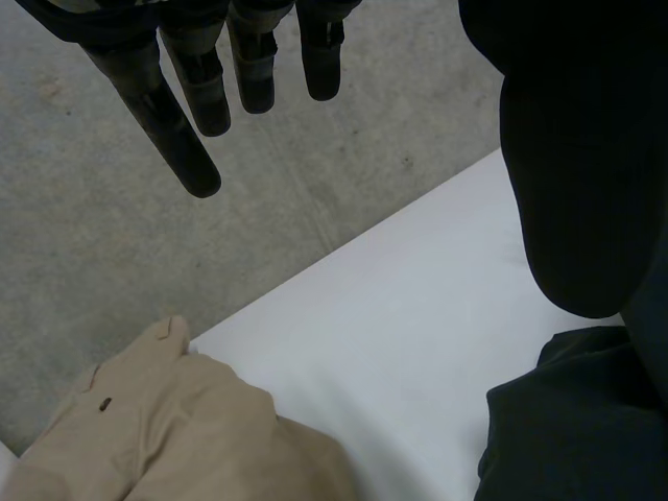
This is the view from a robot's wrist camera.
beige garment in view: Y
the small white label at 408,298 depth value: small white label not found
